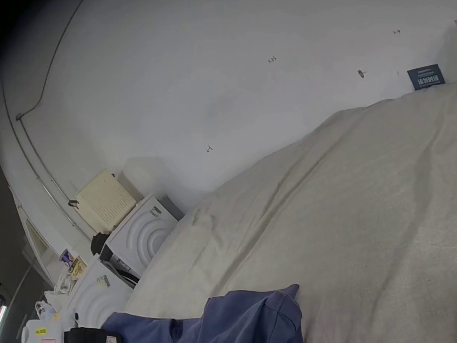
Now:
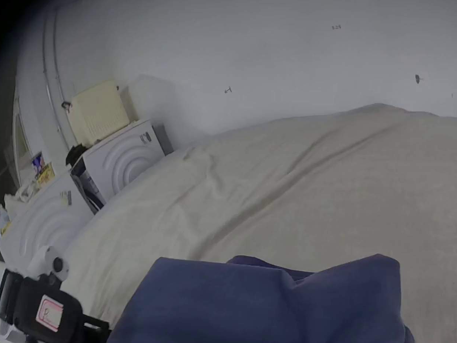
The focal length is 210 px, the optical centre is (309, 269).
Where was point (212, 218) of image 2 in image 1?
[219, 270]
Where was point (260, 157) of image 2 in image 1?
[245, 209]
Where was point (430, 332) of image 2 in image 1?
[343, 309]
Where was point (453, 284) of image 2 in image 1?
[365, 268]
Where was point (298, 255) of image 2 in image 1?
[267, 280]
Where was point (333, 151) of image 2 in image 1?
[294, 185]
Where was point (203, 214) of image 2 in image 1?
[213, 268]
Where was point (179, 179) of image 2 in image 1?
[193, 244]
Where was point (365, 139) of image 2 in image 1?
[319, 161]
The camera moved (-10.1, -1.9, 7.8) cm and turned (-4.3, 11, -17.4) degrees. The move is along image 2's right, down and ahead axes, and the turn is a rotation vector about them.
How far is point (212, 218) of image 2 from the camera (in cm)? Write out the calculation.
Same point in image 1: (219, 270)
Lens distortion: too large to triangulate
Depth ~ 27.1 cm
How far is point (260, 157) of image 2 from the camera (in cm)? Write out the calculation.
Same point in image 1: (245, 209)
Lens distortion: too large to triangulate
Depth ~ 41.1 cm
